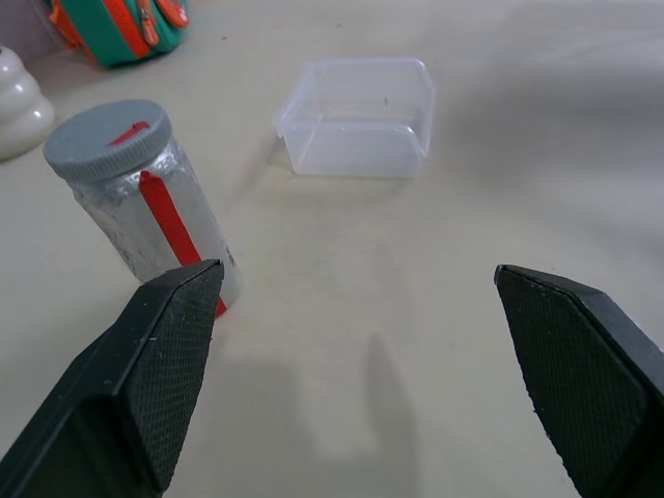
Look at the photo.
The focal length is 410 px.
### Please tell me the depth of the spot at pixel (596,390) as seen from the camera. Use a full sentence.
Looking through the camera, the spot at pixel (596,390) is about 6.6 cm away.

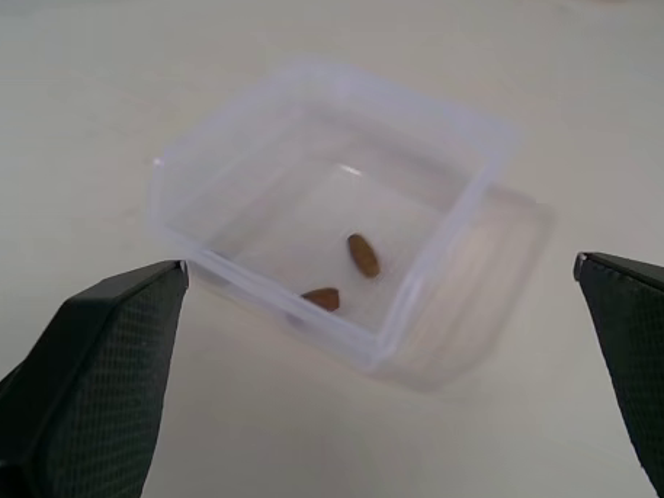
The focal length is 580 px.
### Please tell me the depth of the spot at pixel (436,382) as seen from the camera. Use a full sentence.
Looking through the camera, the spot at pixel (436,382) is about 18.9 cm away.

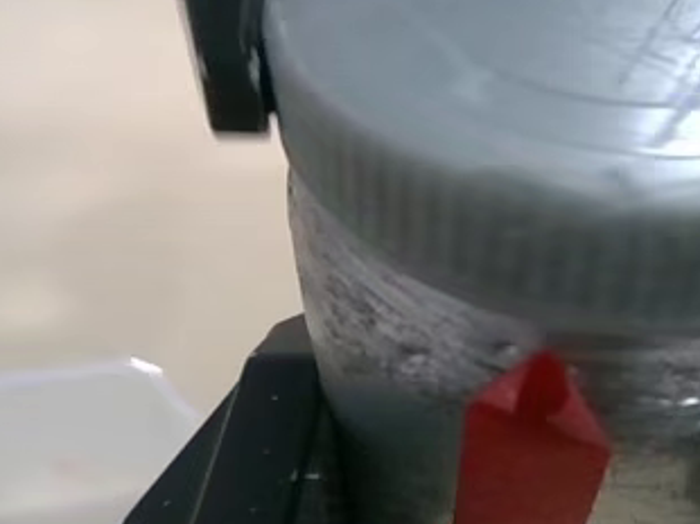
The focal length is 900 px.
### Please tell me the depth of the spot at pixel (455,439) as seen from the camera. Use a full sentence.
Looking through the camera, the spot at pixel (455,439) is about 6.1 cm away.

